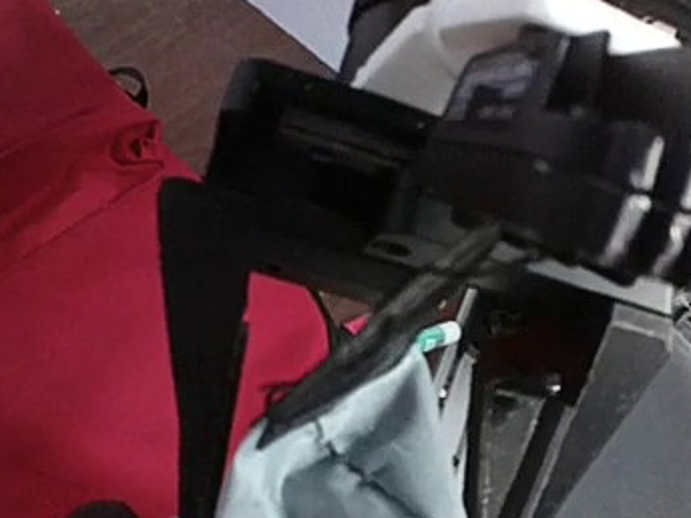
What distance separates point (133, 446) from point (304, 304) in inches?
5.17

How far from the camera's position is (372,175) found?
0.13 metres

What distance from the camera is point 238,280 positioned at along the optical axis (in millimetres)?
123

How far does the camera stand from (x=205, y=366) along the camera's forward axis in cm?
12.4

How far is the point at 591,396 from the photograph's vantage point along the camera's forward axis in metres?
0.13

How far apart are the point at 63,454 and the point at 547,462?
25.3cm

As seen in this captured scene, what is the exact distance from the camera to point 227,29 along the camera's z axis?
0.72 meters

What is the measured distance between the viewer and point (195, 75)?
652mm

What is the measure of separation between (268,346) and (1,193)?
170 millimetres

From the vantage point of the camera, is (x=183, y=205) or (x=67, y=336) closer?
(x=183, y=205)

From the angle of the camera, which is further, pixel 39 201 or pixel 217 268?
pixel 39 201

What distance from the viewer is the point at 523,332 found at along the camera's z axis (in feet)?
0.53

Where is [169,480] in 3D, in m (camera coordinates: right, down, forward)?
(-0.090, 0.107, 0.316)

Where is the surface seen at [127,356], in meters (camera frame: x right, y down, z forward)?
(-0.114, 0.049, 0.339)

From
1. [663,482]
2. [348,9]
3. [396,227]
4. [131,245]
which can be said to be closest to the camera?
[396,227]

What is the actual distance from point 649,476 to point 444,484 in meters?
0.67

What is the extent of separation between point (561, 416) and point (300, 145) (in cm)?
7.8

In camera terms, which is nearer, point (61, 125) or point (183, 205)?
point (183, 205)

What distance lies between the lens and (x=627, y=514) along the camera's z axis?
59.9cm

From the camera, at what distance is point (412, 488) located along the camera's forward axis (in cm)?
9.8

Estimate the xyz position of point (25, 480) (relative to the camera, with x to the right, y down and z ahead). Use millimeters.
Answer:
(-161, 104, 297)

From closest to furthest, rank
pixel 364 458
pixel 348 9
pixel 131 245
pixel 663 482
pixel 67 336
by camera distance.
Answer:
pixel 364 458 → pixel 67 336 → pixel 131 245 → pixel 663 482 → pixel 348 9

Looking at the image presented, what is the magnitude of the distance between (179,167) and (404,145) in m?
0.32
